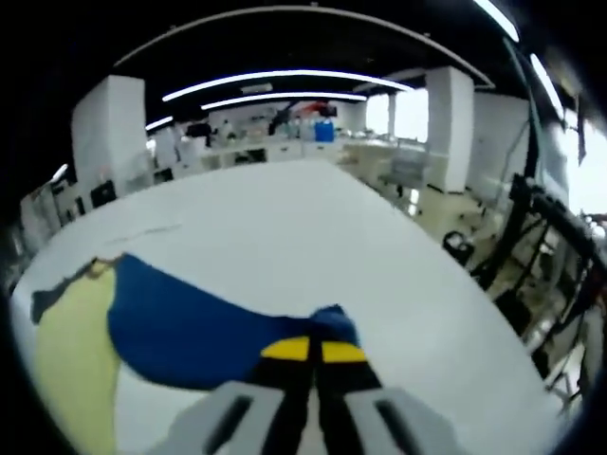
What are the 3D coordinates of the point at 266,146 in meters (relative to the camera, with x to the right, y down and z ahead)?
(-0.498, -1.094, 1.964)

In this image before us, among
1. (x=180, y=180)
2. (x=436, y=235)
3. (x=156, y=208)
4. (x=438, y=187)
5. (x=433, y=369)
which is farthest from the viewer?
(x=438, y=187)

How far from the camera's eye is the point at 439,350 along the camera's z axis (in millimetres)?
132

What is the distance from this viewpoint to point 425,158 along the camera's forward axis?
1.844 metres

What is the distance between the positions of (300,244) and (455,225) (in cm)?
248.3

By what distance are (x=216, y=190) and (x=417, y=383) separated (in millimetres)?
638

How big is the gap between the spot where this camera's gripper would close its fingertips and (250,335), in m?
0.072

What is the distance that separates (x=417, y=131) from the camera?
3.907 meters

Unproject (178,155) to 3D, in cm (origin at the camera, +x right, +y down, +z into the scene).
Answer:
(-157.0, -106.5, 180.4)

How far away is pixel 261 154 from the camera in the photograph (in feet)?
14.654

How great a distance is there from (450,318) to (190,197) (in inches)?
25.87

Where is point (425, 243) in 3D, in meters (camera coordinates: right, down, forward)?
(0.177, -0.004, 0.274)

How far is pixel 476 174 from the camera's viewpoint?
3.035m

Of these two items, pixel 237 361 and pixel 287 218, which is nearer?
pixel 237 361

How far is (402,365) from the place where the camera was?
0.419ft

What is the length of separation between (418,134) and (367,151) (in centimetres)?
266.5

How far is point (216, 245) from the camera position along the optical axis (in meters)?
0.282

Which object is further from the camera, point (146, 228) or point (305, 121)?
point (305, 121)

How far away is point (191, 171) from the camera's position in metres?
1.901

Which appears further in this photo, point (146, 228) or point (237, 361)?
point (146, 228)

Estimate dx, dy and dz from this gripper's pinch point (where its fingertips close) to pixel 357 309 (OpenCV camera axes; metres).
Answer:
(0.033, 0.006, 0.054)

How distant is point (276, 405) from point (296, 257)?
0.682 feet

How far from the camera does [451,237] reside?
120.7 centimetres

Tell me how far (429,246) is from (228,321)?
284 mm

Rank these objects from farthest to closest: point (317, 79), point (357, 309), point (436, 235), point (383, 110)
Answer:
point (383, 110), point (317, 79), point (436, 235), point (357, 309)

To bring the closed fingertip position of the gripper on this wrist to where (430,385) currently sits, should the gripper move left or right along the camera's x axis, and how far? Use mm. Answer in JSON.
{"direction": "right", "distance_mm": 83}

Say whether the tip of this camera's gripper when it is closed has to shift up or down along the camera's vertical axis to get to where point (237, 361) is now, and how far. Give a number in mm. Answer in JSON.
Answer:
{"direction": "down", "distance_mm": 37}
